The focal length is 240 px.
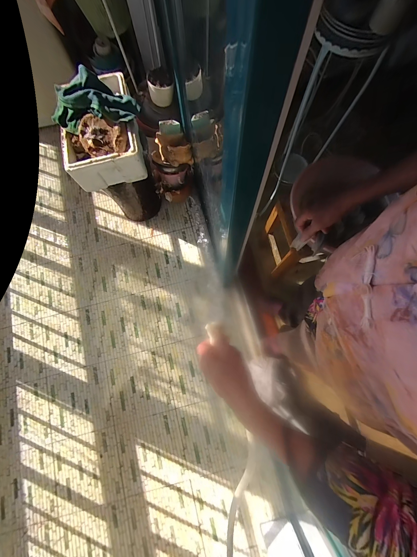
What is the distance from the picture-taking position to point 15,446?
1.129 meters

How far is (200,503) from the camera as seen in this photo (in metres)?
1.055

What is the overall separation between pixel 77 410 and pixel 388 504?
130.9 cm

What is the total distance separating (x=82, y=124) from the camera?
0.842m

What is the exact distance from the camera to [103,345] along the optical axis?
1220 mm

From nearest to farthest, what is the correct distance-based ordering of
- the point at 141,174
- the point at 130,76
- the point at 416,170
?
the point at 416,170
the point at 141,174
the point at 130,76

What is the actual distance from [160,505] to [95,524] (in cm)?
30.2

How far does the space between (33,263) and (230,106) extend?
4.287 feet

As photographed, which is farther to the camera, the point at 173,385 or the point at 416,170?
the point at 173,385

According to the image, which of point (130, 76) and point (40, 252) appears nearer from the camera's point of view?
point (130, 76)

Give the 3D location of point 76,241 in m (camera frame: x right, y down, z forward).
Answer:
(-0.766, -0.216, 1.368)

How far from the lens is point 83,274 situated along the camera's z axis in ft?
4.304

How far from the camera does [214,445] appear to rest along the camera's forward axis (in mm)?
1103

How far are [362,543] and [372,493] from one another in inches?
1.55

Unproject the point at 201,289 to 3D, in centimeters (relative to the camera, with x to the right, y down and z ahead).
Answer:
(-3.9, 6.3, 129.2)

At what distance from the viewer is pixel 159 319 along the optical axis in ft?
4.048

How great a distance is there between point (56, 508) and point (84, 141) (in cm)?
156.8

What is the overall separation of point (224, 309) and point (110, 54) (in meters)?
1.389

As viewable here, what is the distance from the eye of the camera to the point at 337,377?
369 millimetres

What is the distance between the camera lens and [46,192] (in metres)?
1.465

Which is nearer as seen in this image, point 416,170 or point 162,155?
point 416,170

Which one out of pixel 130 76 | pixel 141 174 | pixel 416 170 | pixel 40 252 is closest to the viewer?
pixel 416 170

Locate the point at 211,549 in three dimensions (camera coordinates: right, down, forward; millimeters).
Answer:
(12, 1159, 1009)
